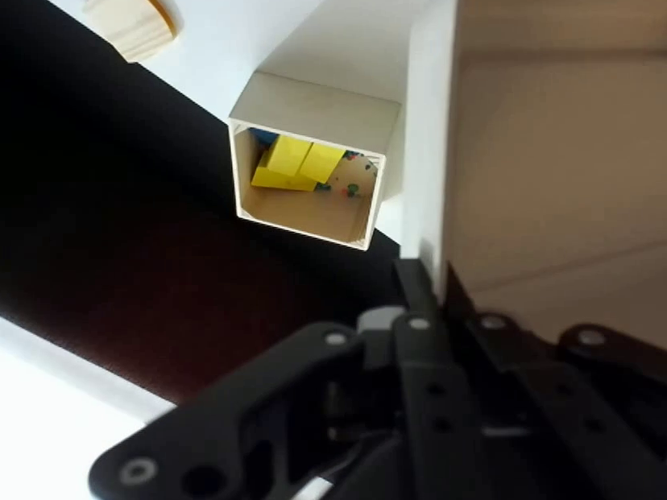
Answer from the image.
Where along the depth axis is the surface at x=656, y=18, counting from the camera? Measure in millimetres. about 216 mm
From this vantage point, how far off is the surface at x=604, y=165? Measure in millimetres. about 229 mm
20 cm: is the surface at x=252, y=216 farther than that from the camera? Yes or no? yes
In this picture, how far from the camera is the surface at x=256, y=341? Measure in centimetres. about 106.6 cm
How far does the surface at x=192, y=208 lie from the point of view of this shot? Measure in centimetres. about 108.5 cm
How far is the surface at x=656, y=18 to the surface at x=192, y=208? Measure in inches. about 37.3 in
